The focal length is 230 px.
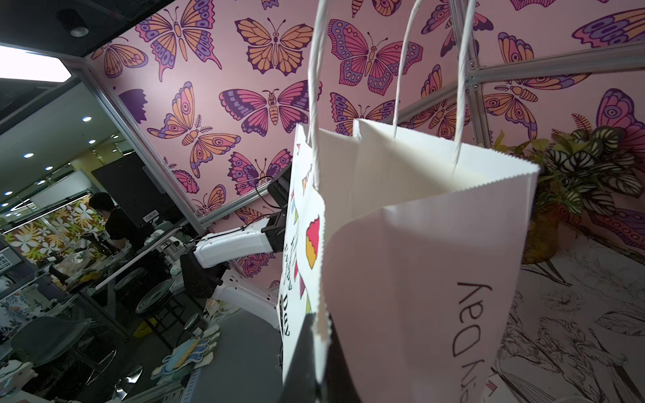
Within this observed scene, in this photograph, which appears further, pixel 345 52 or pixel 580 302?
pixel 345 52

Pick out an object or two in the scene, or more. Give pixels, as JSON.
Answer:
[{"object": "paper bag", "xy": [418, 261]}]

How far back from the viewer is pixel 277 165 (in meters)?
0.79

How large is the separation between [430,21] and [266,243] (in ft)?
2.45

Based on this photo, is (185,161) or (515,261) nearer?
(515,261)

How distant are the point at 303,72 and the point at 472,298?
0.72 meters

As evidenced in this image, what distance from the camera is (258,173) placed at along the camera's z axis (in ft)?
2.61

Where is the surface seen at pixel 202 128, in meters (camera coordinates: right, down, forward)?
(-0.373, -0.211, 0.737)

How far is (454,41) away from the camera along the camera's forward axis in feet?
2.26

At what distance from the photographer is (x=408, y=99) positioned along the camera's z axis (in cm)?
73.9

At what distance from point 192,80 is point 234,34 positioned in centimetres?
18.0

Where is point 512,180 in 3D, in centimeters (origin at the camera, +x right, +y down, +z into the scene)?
(8.6, -0.7, 10.0)

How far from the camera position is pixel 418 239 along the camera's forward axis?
0.345 feet

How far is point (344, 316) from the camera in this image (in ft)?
0.34

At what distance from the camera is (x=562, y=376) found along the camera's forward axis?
394mm

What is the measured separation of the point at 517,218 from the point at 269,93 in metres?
0.73

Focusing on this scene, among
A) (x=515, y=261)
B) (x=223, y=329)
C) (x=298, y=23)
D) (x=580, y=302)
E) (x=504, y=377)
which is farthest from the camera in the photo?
(x=223, y=329)

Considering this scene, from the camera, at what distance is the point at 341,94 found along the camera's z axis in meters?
0.72
